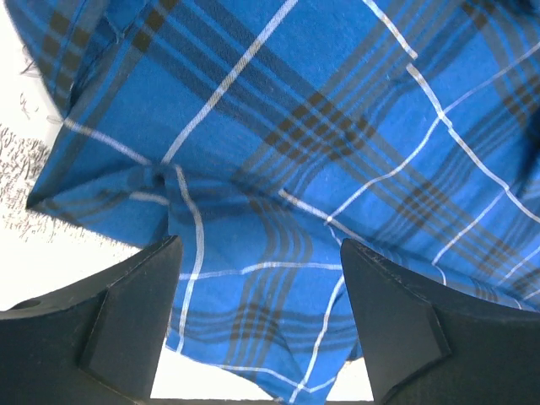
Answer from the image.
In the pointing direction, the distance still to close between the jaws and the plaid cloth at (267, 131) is 6 centimetres.
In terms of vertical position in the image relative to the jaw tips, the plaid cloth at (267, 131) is further up.
